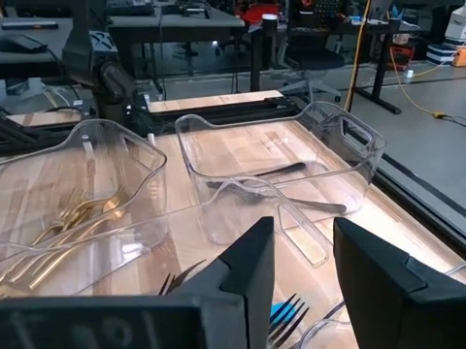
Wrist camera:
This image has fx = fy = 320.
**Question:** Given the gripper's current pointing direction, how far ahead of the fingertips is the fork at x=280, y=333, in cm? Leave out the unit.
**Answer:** 12.6

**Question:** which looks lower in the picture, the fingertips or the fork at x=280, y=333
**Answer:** the fork at x=280, y=333

